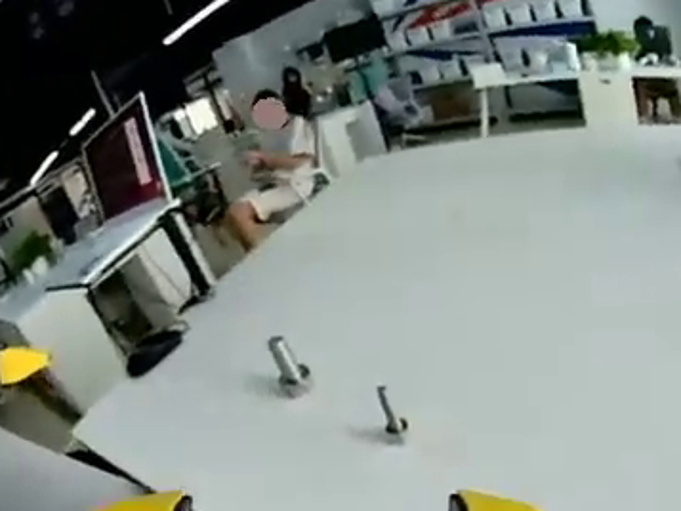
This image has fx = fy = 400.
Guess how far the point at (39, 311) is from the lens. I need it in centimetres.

approx. 153.8 centimetres

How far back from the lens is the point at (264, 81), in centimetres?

approx. 494.5 centimetres

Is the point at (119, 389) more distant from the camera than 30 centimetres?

yep

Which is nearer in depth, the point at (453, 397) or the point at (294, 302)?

the point at (453, 397)

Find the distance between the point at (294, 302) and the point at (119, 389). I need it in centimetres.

approx. 32.2 centimetres

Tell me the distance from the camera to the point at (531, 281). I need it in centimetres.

approx. 45.5 centimetres

